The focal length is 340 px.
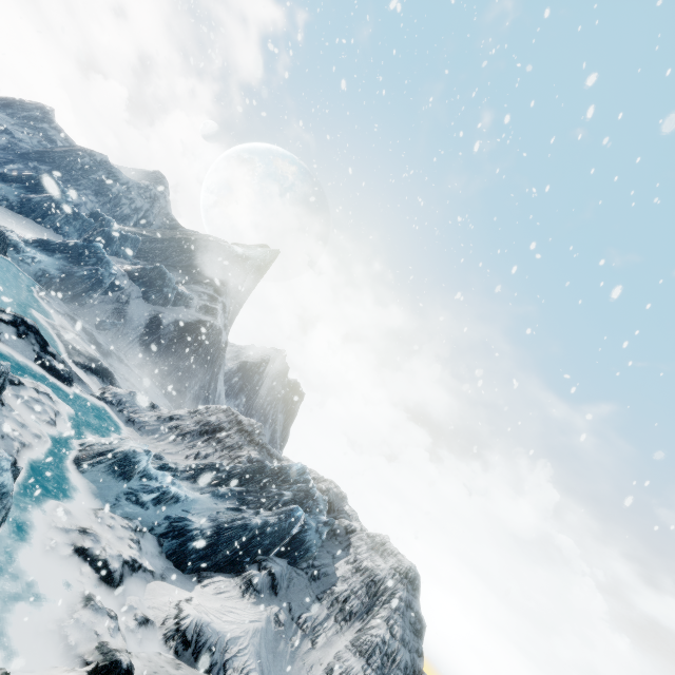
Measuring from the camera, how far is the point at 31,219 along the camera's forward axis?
3791 cm

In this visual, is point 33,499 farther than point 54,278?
No

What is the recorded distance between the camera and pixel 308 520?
49.8ft

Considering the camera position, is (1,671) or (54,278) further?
(54,278)

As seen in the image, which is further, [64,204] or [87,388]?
[64,204]

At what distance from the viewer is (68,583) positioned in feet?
23.1

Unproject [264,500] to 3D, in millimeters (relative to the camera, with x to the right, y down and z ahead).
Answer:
(-3300, 7336, 15195)

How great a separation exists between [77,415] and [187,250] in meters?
50.7

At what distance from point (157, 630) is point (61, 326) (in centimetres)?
2310

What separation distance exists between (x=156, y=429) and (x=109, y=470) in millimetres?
8962

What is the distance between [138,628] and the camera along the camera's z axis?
298 inches

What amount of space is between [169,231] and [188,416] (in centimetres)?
5417

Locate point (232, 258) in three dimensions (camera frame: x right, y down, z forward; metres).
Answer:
(-20.76, -15.54, 66.75)

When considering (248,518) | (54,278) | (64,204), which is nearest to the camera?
(248,518)

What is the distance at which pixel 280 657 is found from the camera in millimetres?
9930

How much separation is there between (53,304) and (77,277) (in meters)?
6.52

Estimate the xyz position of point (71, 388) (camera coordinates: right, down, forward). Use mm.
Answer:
(-12533, 2407, 15883)

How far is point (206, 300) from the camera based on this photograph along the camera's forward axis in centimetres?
5216

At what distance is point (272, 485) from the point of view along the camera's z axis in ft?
53.7

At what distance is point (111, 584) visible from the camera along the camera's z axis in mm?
7828

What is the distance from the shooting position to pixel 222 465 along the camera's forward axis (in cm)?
1612

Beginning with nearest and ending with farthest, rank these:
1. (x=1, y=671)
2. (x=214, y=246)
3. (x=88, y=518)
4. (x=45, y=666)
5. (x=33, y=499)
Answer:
(x=1, y=671)
(x=45, y=666)
(x=33, y=499)
(x=88, y=518)
(x=214, y=246)

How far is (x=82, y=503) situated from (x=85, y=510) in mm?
453
